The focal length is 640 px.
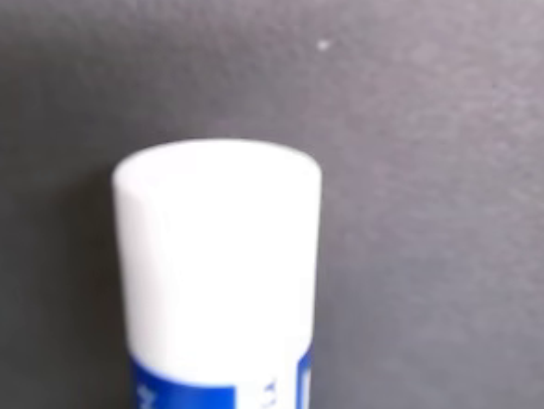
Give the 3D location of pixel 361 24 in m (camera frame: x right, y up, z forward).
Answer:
(0.009, 0.018, 0.064)

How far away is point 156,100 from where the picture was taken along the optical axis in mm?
67

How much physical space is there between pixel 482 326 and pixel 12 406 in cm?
5.9

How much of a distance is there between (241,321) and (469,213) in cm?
2.9

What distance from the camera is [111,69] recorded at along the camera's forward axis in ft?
0.215

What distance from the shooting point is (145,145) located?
69mm

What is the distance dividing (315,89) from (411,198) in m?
0.017

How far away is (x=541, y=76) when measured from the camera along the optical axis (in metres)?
0.067

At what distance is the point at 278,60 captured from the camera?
2.58 inches

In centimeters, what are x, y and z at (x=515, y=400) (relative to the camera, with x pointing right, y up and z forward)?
(3.1, -2.5, 8.3)

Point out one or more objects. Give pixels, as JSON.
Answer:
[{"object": "marker", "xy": [215, 358]}]

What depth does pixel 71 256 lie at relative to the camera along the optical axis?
0.073m

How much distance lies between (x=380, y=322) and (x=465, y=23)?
0.117ft

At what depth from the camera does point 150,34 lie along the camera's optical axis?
0.064 m

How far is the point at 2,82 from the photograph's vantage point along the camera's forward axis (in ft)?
0.215
